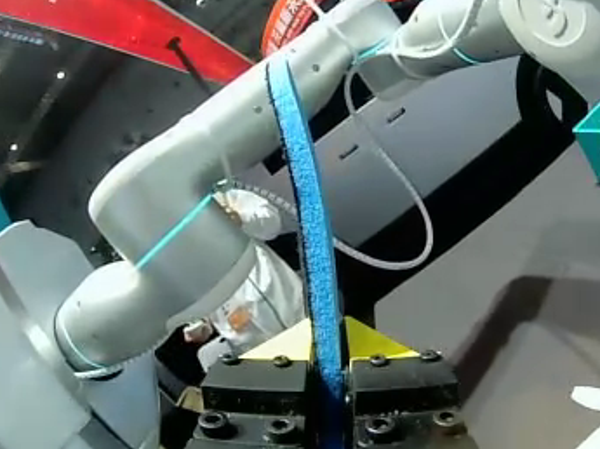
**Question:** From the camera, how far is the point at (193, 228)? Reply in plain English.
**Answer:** The photo places the point at (193, 228) at a depth of 14.7 inches.

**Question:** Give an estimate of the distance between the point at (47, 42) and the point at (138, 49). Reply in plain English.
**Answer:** The point at (138, 49) lies at a distance from the point at (47, 42) of about 67.8 inches.

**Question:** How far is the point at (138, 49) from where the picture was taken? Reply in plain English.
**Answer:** Relative to the camera, the point at (138, 49) sits at a depth of 218.5 inches.

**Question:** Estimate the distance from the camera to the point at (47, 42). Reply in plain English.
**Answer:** From the viewpoint of this photo, the point at (47, 42) is 169.2 inches away.

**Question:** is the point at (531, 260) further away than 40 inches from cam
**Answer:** No

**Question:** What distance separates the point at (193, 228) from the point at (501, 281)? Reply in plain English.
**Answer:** Measured point to point, the point at (193, 228) and the point at (501, 281) are 23.8 inches apart.

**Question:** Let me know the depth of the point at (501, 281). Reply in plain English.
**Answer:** Along the camera's viewing axis, the point at (501, 281) is 26.1 inches out.

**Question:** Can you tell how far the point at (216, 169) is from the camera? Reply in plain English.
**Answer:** The camera's distance to the point at (216, 169) comes out to 15.8 inches.

